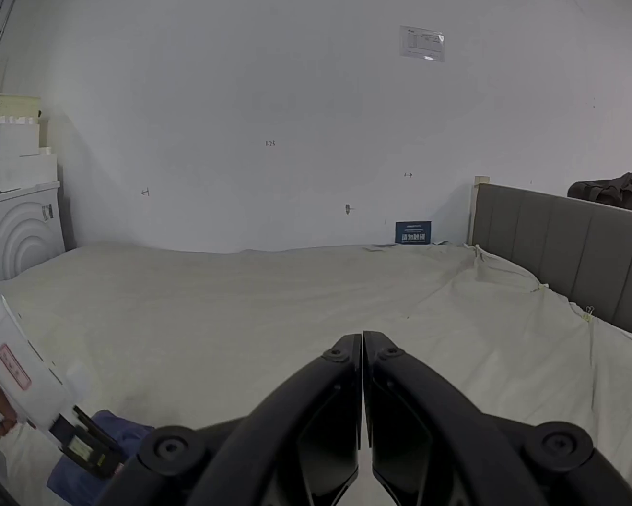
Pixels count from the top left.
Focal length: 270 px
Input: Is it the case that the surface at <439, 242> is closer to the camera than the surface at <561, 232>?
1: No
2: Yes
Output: 1: No
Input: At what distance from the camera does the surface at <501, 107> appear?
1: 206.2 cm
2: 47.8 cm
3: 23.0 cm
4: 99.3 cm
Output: 4: 99.3 cm
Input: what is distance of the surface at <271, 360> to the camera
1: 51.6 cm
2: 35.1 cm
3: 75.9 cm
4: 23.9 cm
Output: 1: 51.6 cm
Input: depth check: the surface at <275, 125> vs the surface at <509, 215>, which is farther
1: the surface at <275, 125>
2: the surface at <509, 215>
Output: 1: the surface at <275, 125>
